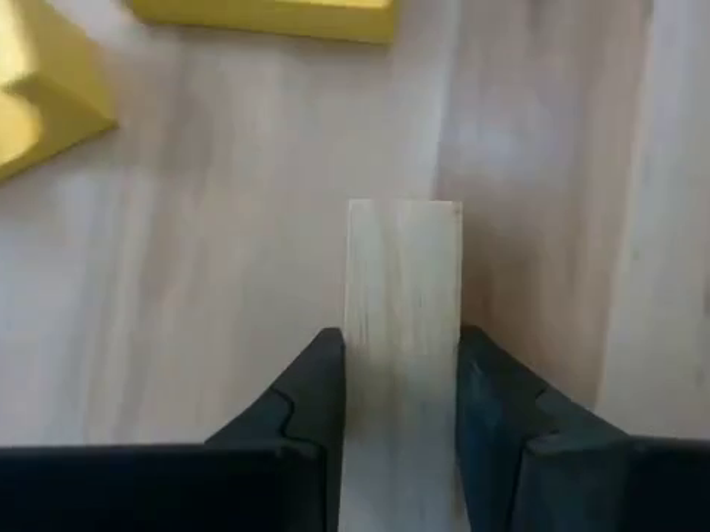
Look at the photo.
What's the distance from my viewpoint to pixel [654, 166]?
0.109 m.
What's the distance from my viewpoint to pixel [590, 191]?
0.111 m.
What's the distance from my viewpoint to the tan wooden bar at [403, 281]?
0.100 m.
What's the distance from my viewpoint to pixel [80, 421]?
0.122 m.
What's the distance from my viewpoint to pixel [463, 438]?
0.086 m.
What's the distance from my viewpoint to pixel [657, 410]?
0.105 m.
